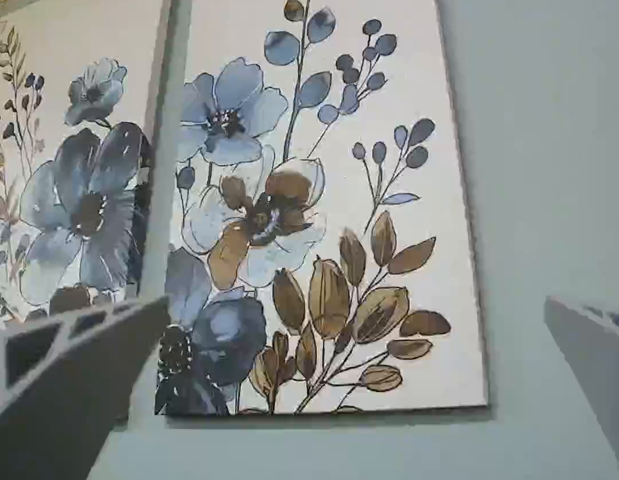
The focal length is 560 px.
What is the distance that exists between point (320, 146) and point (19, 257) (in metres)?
0.807

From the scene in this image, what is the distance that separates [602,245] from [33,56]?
1.585 meters

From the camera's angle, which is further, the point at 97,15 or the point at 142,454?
the point at 97,15

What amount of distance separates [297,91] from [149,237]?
45.7 centimetres

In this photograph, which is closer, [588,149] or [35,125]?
[588,149]

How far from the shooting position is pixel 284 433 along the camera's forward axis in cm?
99.4

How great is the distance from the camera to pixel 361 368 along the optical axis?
94.4cm

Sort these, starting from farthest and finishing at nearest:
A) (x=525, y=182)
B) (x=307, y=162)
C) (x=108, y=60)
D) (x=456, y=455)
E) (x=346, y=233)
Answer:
(x=108, y=60)
(x=307, y=162)
(x=346, y=233)
(x=525, y=182)
(x=456, y=455)

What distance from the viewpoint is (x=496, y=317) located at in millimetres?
897

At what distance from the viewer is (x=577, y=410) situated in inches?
32.00

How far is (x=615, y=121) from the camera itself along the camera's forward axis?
0.890 metres

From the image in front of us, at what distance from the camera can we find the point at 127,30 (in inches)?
56.80

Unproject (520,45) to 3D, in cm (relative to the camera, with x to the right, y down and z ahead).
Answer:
(40.4, -36.8, 100.2)

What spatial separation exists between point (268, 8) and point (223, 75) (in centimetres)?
19.3

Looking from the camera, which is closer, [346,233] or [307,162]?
[346,233]

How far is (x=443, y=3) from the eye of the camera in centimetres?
109.8

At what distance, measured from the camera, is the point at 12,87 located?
158.8cm

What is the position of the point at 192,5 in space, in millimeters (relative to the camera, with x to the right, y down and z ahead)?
(-305, -586, 1361)

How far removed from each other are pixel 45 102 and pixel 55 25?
0.914 ft

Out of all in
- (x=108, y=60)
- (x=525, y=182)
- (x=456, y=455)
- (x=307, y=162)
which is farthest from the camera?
(x=108, y=60)

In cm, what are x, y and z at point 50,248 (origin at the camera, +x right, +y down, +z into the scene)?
(-61.0, 2.7, 132.9)

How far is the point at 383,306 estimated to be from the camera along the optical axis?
3.129 feet

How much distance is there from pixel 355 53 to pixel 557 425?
775mm
